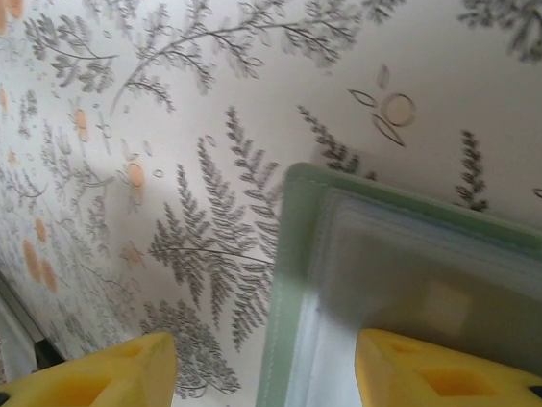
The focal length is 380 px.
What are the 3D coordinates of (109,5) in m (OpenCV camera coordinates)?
(-0.070, -0.085, 0.159)

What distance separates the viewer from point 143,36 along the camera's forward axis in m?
0.147

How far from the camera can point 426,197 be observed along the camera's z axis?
8.7 cm

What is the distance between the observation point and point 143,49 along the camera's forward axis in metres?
0.148

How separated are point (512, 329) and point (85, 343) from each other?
285mm

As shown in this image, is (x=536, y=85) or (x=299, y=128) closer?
(x=536, y=85)

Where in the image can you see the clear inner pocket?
(412, 273)

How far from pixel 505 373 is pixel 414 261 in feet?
0.085

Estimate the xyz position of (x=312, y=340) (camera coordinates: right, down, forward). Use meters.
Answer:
(0.012, 0.039, 0.107)

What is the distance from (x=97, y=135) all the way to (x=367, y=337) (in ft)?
0.545

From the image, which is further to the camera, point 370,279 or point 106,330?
point 106,330

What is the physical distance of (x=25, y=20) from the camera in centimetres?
22.4

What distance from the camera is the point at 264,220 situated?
4.86 inches

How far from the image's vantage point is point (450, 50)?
0.078m

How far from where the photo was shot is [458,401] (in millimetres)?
60

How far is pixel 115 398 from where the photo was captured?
6.1cm

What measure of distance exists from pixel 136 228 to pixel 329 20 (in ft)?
0.437

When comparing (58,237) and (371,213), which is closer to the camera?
(371,213)
